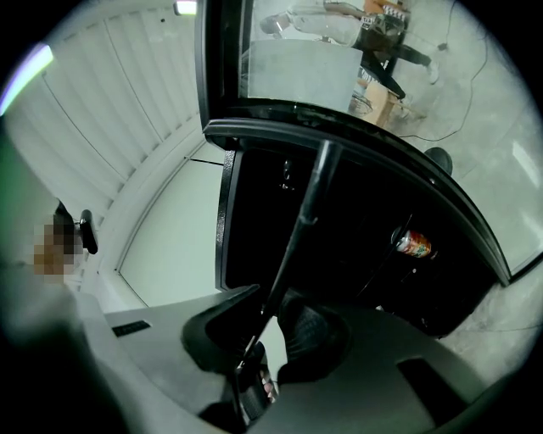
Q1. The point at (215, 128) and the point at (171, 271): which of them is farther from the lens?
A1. point at (171, 271)

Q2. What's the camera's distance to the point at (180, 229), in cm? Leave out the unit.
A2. 106.9

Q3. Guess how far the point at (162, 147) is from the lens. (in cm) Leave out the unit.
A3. 126.3

